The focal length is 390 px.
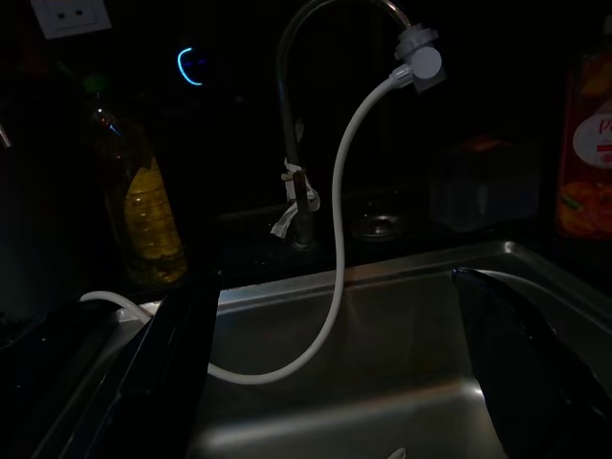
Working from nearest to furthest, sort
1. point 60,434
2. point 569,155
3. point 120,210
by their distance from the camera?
point 60,434 → point 569,155 → point 120,210

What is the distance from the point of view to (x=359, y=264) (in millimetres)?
470

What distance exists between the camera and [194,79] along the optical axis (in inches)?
19.09

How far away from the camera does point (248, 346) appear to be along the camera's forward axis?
46.8cm

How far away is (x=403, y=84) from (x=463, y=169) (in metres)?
0.163

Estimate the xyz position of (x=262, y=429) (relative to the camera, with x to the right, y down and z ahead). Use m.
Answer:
(-0.052, 0.256, 0.478)

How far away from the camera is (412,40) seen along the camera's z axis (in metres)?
0.358

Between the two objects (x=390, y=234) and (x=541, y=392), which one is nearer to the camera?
(x=541, y=392)

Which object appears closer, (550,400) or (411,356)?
(550,400)

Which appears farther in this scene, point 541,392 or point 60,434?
point 60,434

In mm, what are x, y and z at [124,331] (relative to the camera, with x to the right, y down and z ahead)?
(-208, 124, 445)

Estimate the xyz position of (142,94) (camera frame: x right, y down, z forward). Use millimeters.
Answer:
(-205, -165, 486)

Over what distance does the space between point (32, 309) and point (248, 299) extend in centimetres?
23.4

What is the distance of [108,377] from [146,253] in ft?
1.483

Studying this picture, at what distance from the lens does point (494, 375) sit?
0.084 metres

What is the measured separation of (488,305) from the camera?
8.9 cm

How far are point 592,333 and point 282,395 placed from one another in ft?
1.106

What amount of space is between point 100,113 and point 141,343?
1.395 feet

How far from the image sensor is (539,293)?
40.4cm

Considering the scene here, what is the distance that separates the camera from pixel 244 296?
1.525 feet

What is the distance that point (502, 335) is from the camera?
8.2cm

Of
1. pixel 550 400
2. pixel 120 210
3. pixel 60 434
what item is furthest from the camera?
pixel 120 210

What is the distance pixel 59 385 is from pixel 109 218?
211 millimetres
